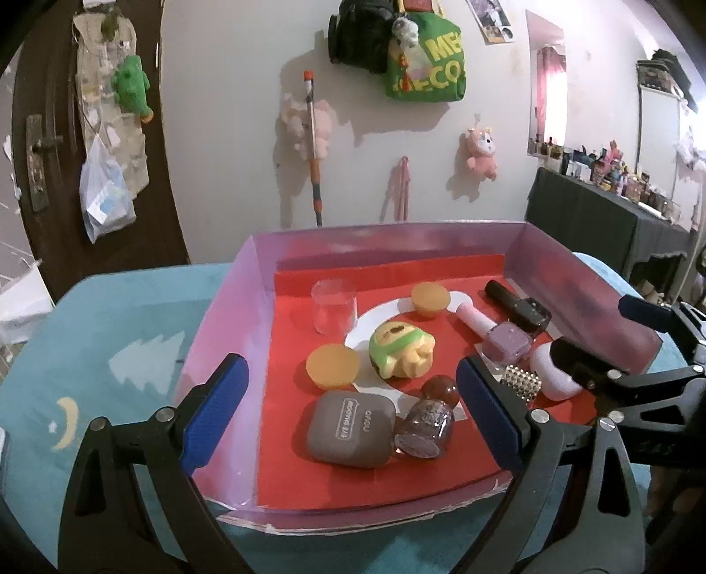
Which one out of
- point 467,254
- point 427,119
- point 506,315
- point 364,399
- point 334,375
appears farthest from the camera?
point 427,119

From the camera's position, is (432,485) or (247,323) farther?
(247,323)

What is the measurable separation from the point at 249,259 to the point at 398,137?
103.0 centimetres

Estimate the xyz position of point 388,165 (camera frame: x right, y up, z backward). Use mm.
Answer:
(165, 501, -1089)

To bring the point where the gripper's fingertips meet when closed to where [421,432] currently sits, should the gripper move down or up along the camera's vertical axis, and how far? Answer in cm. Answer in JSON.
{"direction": "down", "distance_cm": 4.4}

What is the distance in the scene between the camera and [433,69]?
730 mm

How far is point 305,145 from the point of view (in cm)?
91.9

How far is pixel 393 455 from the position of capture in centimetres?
13.6

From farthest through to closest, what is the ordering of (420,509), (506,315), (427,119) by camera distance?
(427,119), (506,315), (420,509)

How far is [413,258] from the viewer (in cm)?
27.6

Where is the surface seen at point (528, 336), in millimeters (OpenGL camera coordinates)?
(144, -44, -184)

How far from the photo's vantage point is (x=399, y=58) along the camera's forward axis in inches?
27.83

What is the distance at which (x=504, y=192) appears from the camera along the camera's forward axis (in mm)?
1191

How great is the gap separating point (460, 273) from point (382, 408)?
0.188 meters

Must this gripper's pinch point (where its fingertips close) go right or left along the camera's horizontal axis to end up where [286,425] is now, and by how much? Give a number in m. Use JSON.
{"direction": "left", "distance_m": 0.041}

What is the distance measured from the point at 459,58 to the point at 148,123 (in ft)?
4.091

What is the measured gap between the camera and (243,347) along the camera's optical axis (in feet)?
0.612

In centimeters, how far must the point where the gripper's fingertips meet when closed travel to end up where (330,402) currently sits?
4.4

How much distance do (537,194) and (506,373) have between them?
1.430m

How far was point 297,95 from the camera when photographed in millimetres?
891

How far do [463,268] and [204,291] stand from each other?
295 millimetres

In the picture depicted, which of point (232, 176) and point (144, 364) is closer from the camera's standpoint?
point (144, 364)

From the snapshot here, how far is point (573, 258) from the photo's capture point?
0.205 meters

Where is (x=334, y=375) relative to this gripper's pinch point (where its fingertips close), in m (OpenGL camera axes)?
(-0.011, -0.028, -0.044)

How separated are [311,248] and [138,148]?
0.962m

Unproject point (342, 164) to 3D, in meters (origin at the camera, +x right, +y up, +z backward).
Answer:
(-0.035, 0.492, -1.074)
